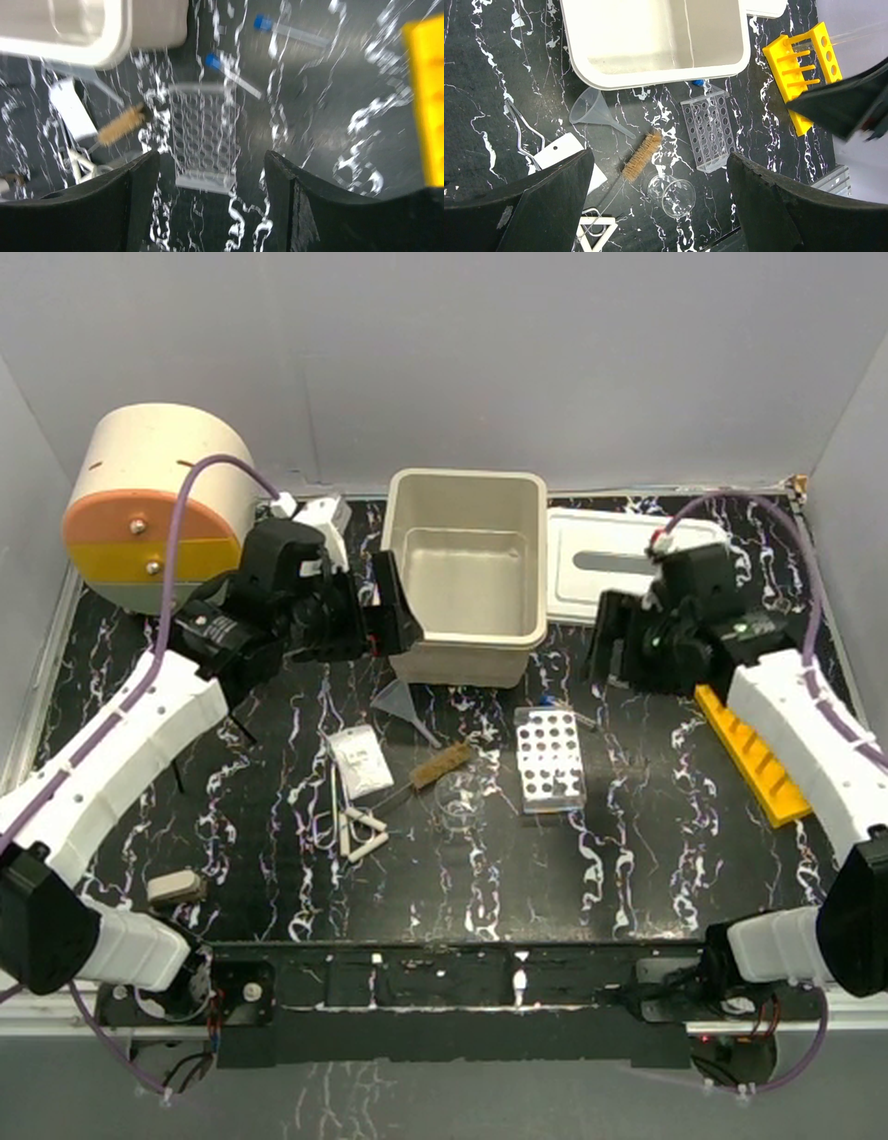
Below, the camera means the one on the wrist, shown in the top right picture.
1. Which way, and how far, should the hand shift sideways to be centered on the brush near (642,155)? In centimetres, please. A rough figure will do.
3 centimetres to the left, roughly.
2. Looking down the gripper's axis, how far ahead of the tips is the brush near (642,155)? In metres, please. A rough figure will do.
0.12 metres forward.
